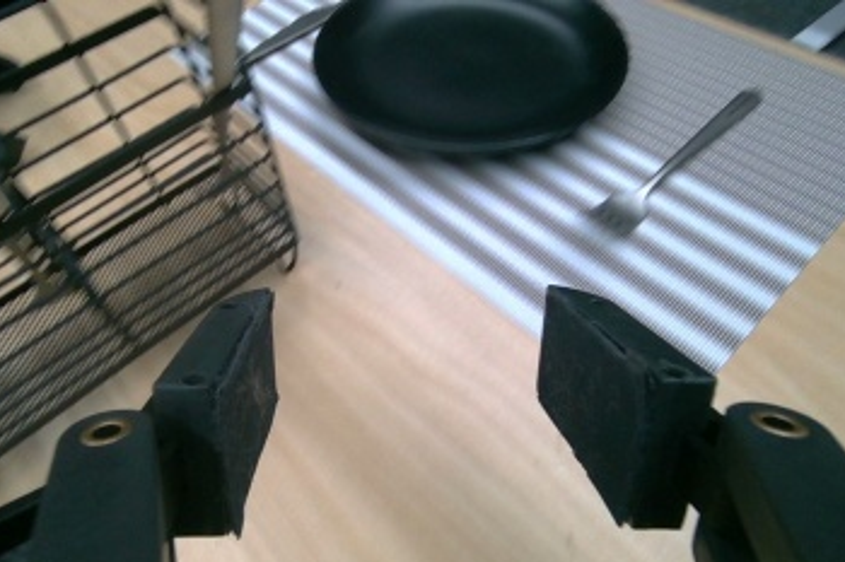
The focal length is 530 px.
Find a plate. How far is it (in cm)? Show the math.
Pixel: (471, 61)
Endpoints: (317, 77), (624, 77)
Apparent span = 624 - 317 = 307 px
True span ~ 19.9 cm
Distance from the camera = focal length * true span / apparent span = 530 * 19.9 / 307 = 34.4 cm
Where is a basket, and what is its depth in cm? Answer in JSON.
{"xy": [37, 218], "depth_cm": 17.3}
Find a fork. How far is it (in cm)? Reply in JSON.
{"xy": [665, 165], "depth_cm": 31.5}
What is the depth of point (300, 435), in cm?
25.0
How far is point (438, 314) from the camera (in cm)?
27.9
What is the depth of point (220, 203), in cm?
33.0
